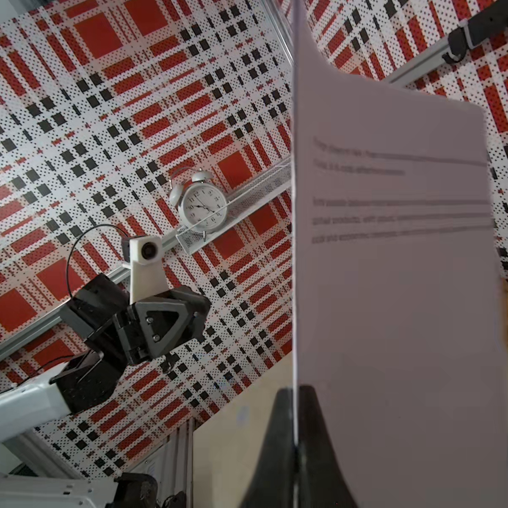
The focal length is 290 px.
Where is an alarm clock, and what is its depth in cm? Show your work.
Location: (201, 203)
Edges: (179, 216), (222, 191)
Apparent size = √((222 - 179)² + (216 - 191)²) = 50 px
Real size ≈ 11.1 cm
Depth = focal length × real size / apparent size = 290 × 11.1 / 50 = 64.4 cm
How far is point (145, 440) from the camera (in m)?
0.767
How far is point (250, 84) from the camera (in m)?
0.760
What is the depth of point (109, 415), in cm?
73.1
